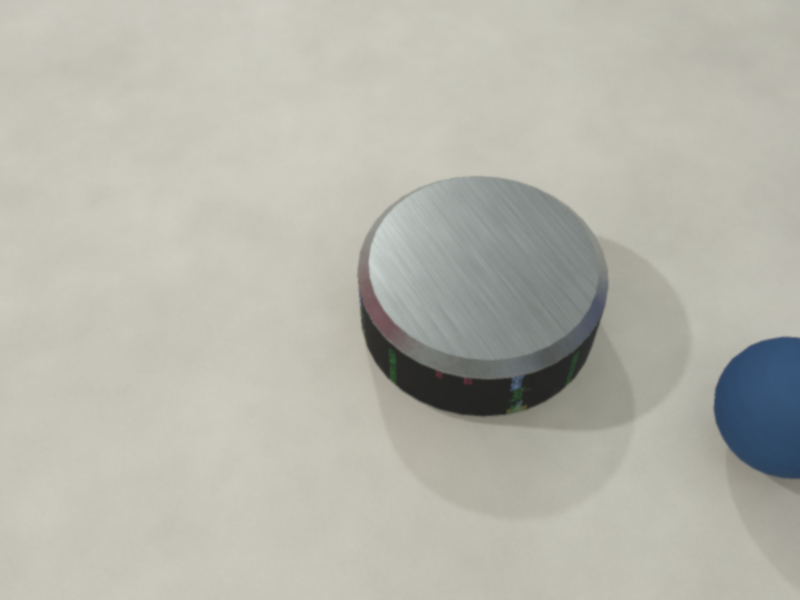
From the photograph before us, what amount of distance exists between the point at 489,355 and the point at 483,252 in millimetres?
41

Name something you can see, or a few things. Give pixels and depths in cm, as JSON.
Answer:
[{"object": "can", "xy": [481, 295], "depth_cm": 29.5}]

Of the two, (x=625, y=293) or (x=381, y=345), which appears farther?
(x=625, y=293)

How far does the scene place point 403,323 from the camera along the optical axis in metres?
0.29

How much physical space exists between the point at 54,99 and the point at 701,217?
0.28 metres

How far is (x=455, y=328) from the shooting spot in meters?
0.29

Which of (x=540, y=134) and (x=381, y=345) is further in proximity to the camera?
(x=540, y=134)

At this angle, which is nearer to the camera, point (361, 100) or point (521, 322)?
point (521, 322)

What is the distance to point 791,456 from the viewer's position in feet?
0.88

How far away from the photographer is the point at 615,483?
0.966 ft

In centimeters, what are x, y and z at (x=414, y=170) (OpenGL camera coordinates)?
(0.6, 5.4, -37.4)

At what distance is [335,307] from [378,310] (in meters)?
0.04

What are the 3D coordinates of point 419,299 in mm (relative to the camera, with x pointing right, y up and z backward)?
(6, 0, -294)

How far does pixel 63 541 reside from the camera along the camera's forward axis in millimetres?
285

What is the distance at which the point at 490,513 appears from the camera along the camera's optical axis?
28.9 cm

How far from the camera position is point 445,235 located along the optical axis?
309 mm

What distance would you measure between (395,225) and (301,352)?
0.06m

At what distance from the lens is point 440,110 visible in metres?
0.39
